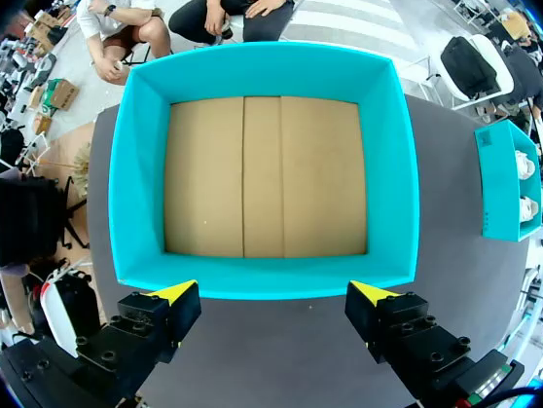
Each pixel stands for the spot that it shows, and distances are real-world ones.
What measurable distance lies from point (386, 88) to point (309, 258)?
28.9cm

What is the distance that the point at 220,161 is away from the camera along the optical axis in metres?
0.331

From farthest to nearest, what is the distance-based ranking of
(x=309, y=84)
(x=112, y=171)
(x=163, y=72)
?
(x=309, y=84) > (x=163, y=72) > (x=112, y=171)

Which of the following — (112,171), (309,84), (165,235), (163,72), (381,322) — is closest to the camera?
(381,322)

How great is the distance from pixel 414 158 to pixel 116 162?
1.202 ft

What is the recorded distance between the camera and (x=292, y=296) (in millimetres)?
197

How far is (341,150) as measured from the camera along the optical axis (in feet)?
1.092

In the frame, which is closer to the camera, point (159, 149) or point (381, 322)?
point (381, 322)

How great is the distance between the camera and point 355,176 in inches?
13.12

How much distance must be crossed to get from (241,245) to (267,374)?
0.993ft

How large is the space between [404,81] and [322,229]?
156.0 centimetres

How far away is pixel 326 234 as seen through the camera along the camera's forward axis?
0.331 metres

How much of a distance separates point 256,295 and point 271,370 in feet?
0.967

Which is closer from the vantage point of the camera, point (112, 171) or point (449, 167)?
point (112, 171)

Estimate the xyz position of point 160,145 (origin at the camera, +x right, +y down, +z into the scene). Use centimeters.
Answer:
(-19.5, -10.2, 31.3)

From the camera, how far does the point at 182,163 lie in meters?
0.331

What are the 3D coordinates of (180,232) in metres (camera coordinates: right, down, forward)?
(-0.158, 0.049, 0.331)

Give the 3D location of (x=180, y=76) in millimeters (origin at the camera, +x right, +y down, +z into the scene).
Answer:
(-139, -194, 247)

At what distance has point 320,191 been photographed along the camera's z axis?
13.07 inches

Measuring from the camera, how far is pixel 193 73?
245 mm

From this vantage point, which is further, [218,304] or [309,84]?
[218,304]

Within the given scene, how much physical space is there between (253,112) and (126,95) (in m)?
0.213

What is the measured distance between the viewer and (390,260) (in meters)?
0.250
